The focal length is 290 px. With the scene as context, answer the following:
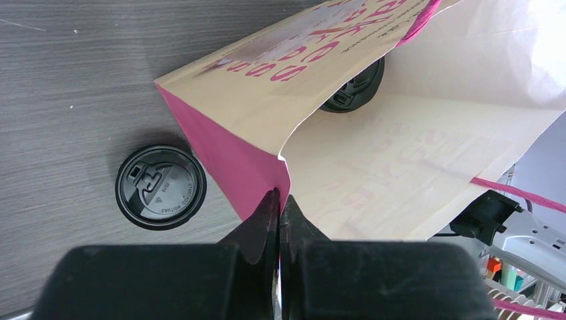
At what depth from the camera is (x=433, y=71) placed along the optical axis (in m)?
0.328

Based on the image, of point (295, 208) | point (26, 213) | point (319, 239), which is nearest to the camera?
point (319, 239)

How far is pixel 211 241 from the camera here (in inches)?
16.14

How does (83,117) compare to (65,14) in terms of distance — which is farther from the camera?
(83,117)

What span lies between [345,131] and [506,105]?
0.164 m

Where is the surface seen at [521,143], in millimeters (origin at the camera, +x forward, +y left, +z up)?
(264, -222, 17)

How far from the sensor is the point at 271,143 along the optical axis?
0.113m

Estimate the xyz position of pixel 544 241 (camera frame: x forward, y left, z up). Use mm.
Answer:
(427, -392, -118)

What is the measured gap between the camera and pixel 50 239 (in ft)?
1.042

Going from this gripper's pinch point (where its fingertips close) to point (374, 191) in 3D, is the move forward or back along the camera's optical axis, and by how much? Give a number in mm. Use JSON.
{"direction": "forward", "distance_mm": 105}

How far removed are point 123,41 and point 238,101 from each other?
8.41 inches

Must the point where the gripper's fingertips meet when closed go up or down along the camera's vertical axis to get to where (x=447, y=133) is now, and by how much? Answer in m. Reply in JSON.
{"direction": "up", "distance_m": 0.047}

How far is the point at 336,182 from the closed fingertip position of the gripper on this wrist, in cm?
12.9

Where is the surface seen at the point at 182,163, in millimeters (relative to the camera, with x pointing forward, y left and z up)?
(323, 113, -1)

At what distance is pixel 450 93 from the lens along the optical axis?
0.325 m

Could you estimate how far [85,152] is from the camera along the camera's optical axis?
0.308 m

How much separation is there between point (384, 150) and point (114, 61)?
11.66 inches

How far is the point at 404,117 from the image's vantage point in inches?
13.49

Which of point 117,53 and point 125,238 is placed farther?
point 125,238

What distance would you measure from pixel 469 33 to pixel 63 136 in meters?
0.422

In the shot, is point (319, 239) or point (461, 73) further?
point (461, 73)

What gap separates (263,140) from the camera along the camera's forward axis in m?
0.117

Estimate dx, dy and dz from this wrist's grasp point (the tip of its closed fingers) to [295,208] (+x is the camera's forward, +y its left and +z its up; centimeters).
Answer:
(-3.4, -0.7, -0.1)

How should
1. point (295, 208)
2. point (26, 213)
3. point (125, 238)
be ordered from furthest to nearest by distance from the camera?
point (125, 238) > point (26, 213) > point (295, 208)

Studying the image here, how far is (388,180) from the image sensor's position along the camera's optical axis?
0.870 ft

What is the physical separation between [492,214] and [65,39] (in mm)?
629

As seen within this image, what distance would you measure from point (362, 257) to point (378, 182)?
24.4cm
